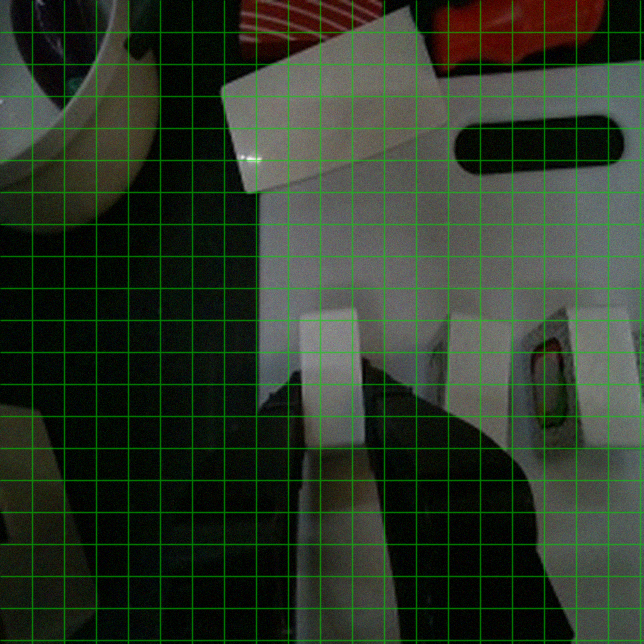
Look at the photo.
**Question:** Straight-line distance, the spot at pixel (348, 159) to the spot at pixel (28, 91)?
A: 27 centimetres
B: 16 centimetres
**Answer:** B: 16 centimetres

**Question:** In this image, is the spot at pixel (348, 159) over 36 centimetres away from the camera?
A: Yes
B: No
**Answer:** B: No

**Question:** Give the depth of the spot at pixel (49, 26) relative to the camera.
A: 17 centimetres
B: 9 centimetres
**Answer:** A: 17 centimetres

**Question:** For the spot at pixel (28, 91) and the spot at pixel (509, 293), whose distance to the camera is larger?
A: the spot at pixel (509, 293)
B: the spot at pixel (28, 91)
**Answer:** B: the spot at pixel (28, 91)

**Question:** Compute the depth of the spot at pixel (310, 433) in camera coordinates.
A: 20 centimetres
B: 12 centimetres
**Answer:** B: 12 centimetres

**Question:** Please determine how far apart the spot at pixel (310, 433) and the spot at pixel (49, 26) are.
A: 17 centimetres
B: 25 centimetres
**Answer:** A: 17 centimetres

